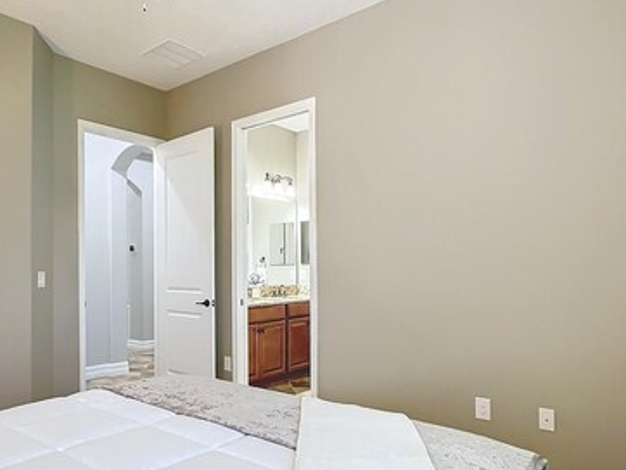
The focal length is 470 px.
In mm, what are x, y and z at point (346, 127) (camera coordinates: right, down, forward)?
(188, -708, 3359)

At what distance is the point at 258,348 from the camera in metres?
4.19

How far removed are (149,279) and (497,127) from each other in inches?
195

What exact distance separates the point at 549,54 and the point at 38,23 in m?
3.09

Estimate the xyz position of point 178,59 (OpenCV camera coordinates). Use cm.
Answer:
(-110, -138, 380)

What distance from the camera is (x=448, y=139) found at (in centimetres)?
298

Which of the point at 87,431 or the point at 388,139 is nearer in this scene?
the point at 87,431

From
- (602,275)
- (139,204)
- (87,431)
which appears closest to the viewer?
(87,431)

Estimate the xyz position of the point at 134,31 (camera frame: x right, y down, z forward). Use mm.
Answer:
(-1281, -1416, 3316)

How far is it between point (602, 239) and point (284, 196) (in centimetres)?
387

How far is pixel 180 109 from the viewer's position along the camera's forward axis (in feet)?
14.1

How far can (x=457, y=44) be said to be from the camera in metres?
3.01

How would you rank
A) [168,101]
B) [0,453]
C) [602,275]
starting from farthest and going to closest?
[168,101], [602,275], [0,453]

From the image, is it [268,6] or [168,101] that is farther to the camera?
[168,101]

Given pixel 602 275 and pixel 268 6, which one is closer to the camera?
pixel 602 275

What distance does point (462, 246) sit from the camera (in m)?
2.89

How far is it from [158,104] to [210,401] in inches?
135

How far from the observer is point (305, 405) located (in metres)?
1.65

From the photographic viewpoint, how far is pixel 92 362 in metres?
4.78

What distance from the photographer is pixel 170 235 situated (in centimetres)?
413

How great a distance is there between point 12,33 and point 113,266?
289cm

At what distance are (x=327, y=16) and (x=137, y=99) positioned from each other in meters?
1.83

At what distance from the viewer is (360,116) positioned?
331 centimetres
